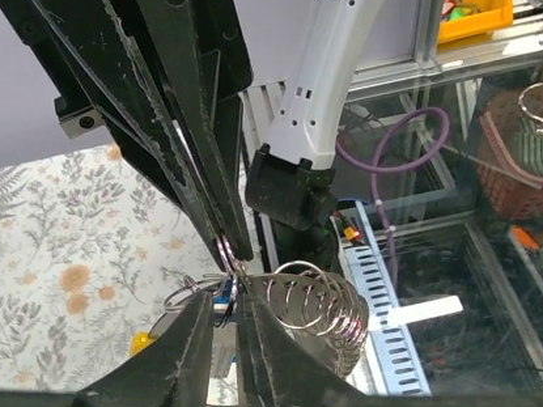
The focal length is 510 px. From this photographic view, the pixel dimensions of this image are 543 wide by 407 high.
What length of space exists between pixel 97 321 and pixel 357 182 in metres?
0.377

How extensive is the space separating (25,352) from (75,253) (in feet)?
0.475

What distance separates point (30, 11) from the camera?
0.518 feet

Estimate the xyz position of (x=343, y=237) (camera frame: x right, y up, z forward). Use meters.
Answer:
(0.088, -0.042, 0.633)

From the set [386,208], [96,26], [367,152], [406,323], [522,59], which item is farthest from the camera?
[522,59]

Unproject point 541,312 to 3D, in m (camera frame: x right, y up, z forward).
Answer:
(0.282, -0.114, 0.543)

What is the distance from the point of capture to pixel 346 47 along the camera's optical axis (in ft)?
1.573

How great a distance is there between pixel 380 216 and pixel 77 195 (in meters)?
0.428

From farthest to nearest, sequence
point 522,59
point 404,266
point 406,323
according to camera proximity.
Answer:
point 522,59, point 404,266, point 406,323

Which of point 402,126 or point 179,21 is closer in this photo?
point 179,21

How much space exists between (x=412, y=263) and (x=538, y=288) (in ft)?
0.431

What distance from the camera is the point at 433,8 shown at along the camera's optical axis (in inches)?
30.09

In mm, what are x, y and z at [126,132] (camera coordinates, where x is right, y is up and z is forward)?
(-55, 27, 191)

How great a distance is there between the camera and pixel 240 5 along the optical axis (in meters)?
0.733

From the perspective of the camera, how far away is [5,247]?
0.682m

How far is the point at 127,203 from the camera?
0.708m

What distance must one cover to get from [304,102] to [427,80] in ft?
1.251

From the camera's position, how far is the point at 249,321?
115 millimetres

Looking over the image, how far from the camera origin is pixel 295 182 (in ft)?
1.652

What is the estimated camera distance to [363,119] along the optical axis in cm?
77.1

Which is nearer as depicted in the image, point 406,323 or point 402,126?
point 406,323

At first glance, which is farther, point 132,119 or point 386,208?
point 386,208
